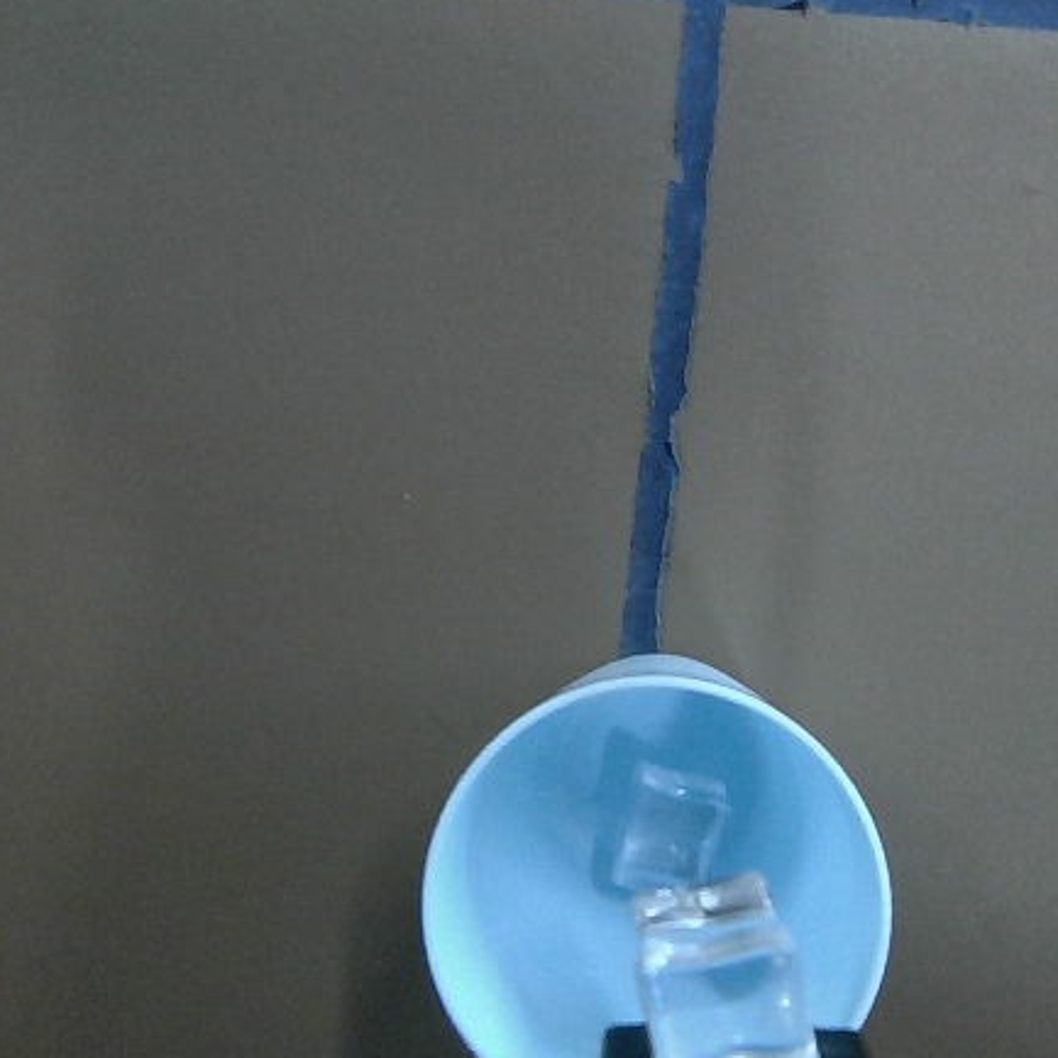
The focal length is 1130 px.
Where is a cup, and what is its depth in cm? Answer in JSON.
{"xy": [529, 929], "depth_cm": 22.9}
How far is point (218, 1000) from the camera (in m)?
0.270
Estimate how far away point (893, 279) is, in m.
0.262
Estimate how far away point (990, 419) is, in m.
0.262
